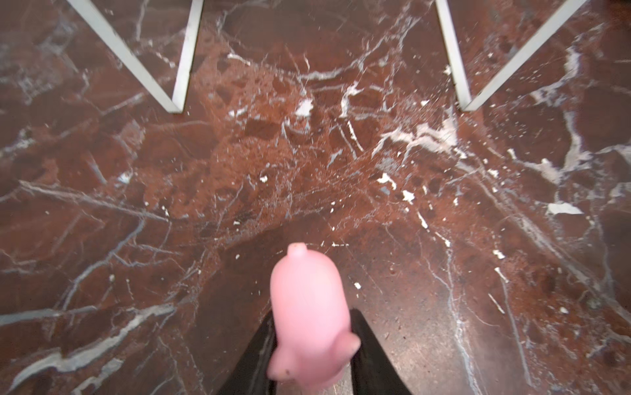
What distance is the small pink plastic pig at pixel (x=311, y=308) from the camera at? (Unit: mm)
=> 76 millimetres or so.
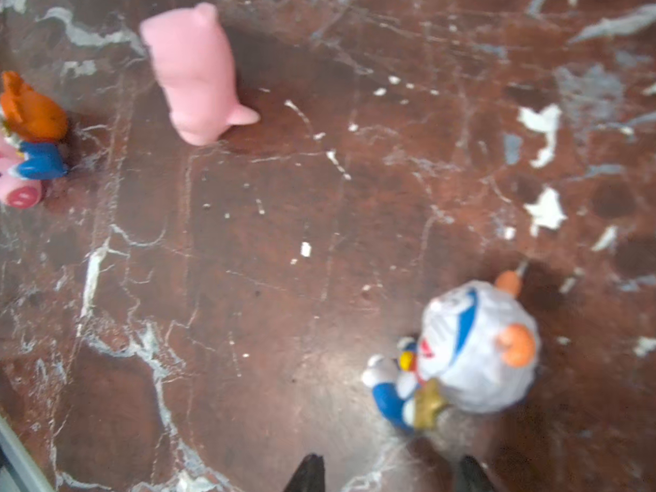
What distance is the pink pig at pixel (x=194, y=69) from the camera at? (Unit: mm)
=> 134 millimetres or so.
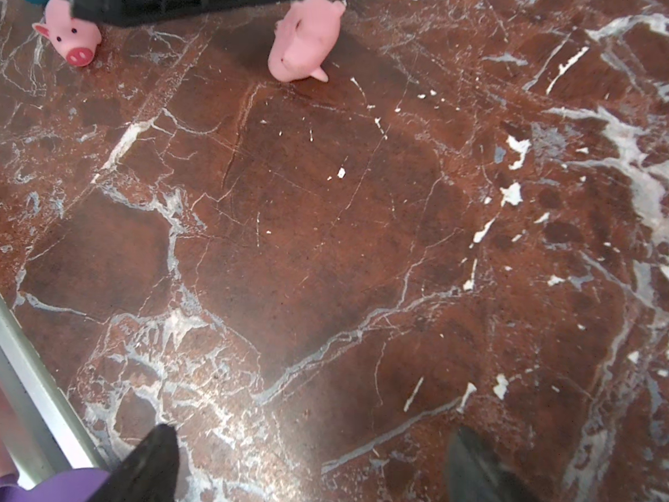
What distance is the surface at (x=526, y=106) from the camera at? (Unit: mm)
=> 198 millimetres or so.
